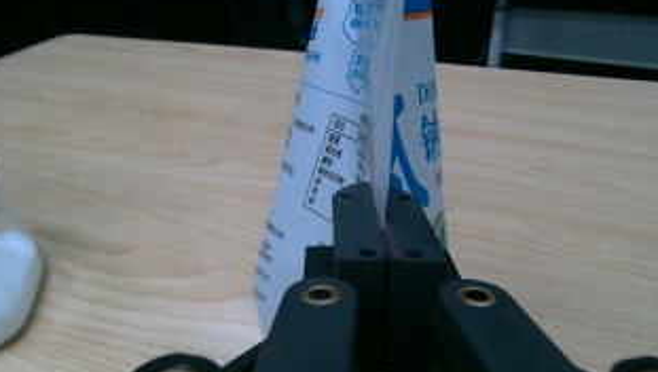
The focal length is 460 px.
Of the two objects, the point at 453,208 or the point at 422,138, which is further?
the point at 453,208

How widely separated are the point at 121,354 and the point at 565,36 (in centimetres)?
155.7

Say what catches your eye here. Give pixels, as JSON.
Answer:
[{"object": "white-and-blue carton", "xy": [352, 91]}]

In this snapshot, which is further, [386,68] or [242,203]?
[242,203]

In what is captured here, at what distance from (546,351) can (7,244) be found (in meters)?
0.271

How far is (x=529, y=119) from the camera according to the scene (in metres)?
0.362

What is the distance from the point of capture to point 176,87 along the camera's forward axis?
0.483m

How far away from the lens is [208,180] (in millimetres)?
330

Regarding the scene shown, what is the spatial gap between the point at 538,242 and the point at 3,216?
28.9 cm

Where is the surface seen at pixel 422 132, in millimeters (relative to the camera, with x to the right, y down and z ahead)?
(24, -14, 120)

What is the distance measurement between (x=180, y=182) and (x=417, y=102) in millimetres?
250

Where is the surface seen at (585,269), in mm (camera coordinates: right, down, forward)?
(131, 43, 230)

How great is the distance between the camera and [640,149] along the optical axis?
1.033 ft

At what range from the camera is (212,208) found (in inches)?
11.91

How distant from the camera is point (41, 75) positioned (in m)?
0.553

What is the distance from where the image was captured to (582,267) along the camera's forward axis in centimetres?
23.1

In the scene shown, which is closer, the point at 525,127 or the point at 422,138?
the point at 422,138

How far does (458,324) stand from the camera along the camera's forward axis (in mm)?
66
